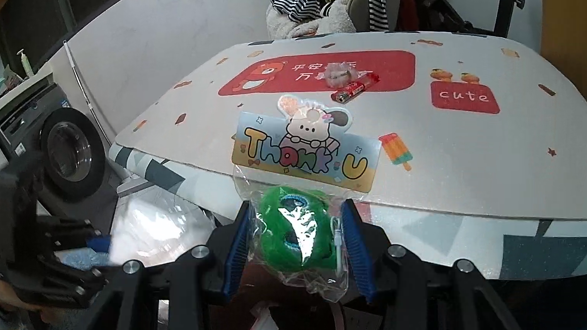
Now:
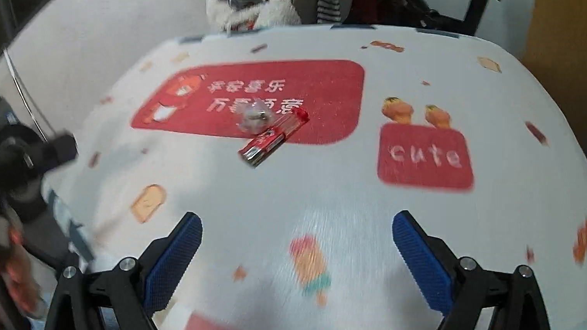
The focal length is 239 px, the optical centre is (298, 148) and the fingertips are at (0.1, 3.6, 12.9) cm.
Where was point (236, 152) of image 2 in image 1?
[329, 96]
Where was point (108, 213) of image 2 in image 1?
[204, 146]
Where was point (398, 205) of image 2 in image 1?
[449, 119]
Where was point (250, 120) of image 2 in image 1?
[339, 77]
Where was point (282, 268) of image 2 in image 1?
[375, 151]
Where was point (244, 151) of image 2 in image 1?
[335, 94]
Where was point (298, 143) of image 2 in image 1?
[374, 91]
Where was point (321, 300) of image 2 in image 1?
[407, 167]
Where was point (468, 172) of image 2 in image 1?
[495, 105]
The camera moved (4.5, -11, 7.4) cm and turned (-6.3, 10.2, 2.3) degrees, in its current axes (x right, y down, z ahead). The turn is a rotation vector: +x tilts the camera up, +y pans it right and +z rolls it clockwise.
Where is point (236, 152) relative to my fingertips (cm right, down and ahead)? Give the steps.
In image 1: (329, 96)
Lens distortion: small
With the camera's turn undone = (329, 96) rotated by (6.3, -10.2, -2.3) degrees = (284, 68)
Shift in y = 68 - 152 = -84 px
Pixels from centre = 68 - 148 = -80 px
Depth = (focal length * move down - pixels from centre * move ahead) / shift = (239 * (-11) - (-80) * 7.4) / (-84) = (-2629 - (-592)) / (-84) = -2037 / (-84) = 24.2 cm
Right of the camera = (x - centre x) * depth / focal length = (236 - 298) * 24.2 / 239 = -6.3 cm
Down from the camera = (y - centre y) * depth / focal length = (152 - 148) * 24.2 / 239 = 0.4 cm
Offset = (right, down, depth) - fingertips = (-6.3, 0.4, 24.2) - (0.1, 3.6, 12.9) = (-6.4, -3.2, 11.3) cm
Would closing now pinch that exact spot? no
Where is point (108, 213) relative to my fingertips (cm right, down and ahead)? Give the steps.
In image 1: (204, 146)
Lens distortion: too large to triangulate
Depth by eye: about 21.5 cm
Right of the camera: about -23.2 cm
Down from the camera: about 8.0 cm
Offset = (right, down, depth) - fingertips = (-23.2, 8.0, 21.5) - (0.1, 3.6, 12.9) = (-23.3, 4.4, 8.6) cm
Would closing now pinch that exact spot? no
